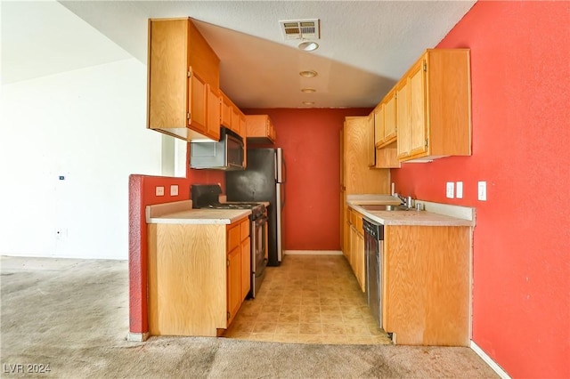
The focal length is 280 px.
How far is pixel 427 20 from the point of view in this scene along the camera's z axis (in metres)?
2.11

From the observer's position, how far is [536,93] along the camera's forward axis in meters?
1.39

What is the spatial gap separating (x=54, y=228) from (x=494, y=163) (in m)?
5.59

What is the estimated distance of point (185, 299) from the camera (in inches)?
80.9

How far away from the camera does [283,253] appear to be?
14.8 feet

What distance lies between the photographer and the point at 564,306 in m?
1.23

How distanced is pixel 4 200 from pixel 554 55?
6.61 meters

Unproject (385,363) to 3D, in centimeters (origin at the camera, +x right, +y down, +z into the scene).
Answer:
(64, 110, 177)

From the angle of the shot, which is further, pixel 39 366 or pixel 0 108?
pixel 0 108

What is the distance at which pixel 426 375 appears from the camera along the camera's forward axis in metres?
1.65

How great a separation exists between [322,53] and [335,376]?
2648 mm

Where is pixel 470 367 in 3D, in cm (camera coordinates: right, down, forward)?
(114, 110, 171)

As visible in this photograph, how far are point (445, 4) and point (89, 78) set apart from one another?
476 cm

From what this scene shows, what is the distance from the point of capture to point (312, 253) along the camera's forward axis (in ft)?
15.1

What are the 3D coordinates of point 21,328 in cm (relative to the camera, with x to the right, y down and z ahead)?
(-209, 110, 221)

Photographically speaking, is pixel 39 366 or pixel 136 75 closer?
pixel 39 366

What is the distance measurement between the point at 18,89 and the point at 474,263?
6438 mm

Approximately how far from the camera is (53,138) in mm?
4336

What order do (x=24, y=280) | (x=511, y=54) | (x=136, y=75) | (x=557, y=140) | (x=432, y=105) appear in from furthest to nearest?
(x=136, y=75), (x=24, y=280), (x=432, y=105), (x=511, y=54), (x=557, y=140)

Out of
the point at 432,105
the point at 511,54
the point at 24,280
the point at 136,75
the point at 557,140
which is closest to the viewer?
the point at 557,140

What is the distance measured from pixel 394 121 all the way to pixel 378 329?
73.3 inches

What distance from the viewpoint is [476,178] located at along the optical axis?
6.26 feet
